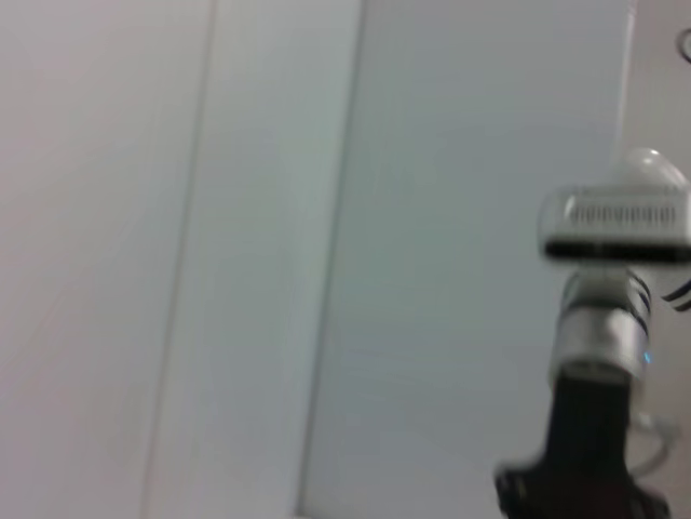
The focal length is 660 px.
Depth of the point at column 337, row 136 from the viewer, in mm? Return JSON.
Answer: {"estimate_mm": 1000}
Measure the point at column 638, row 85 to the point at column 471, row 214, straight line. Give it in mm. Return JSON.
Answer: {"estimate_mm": 1287}
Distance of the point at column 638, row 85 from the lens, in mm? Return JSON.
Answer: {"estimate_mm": 1953}
